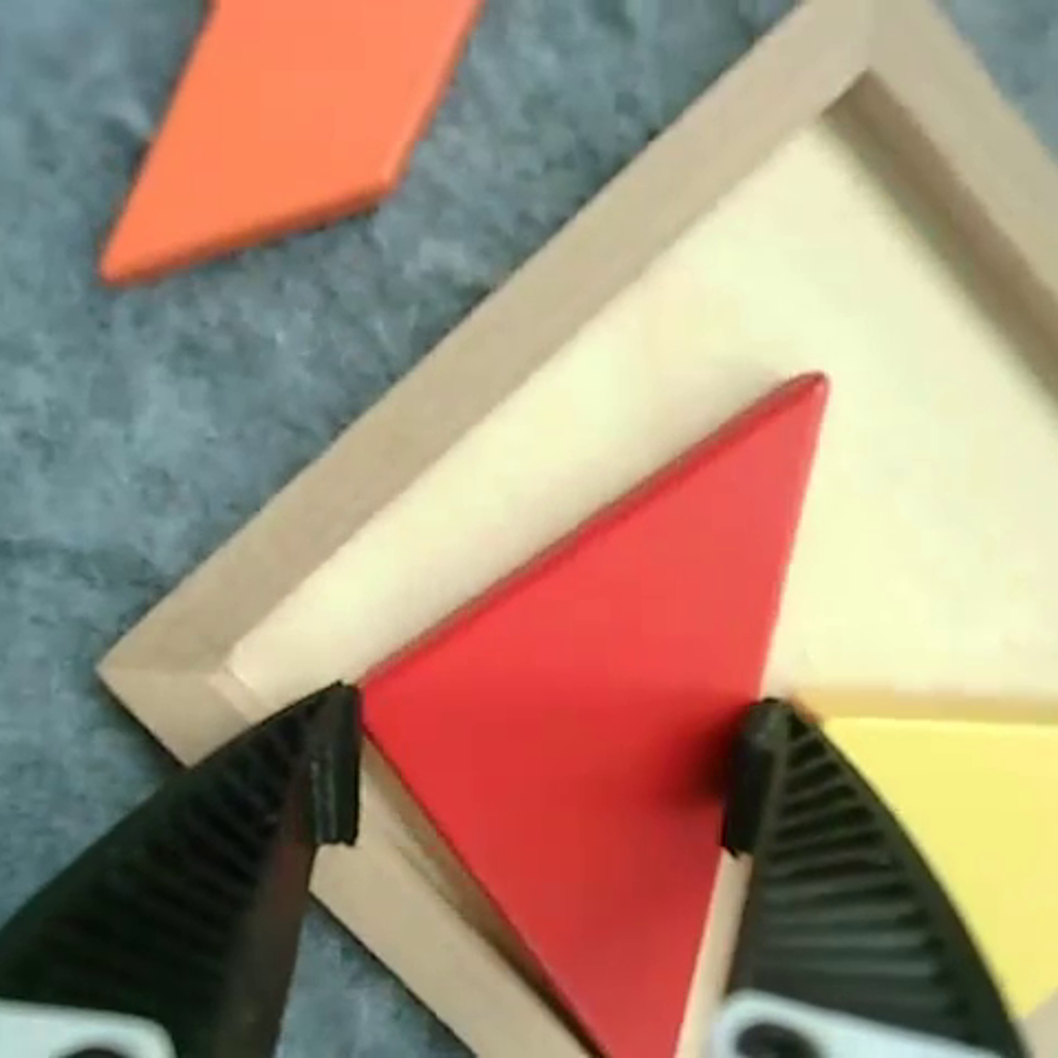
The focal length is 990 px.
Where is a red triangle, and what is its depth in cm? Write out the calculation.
Position in the image: (556, 726)
Edge pixels: (416, 646), (733, 721)
Size in pixels = √((733 - 416)² + (721 - 646)²) = 326 px
Real size ≈ 4.0 cm
Depth = focal length × real size / size in pixels = 990 × 4.0 / 326 = 12.1 cm
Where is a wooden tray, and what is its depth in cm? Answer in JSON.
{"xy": [849, 214], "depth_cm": 11.8}
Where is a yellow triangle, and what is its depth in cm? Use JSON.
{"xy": [997, 794], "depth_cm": 12.2}
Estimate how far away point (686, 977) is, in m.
0.129
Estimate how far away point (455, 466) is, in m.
0.121
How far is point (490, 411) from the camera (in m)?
0.119
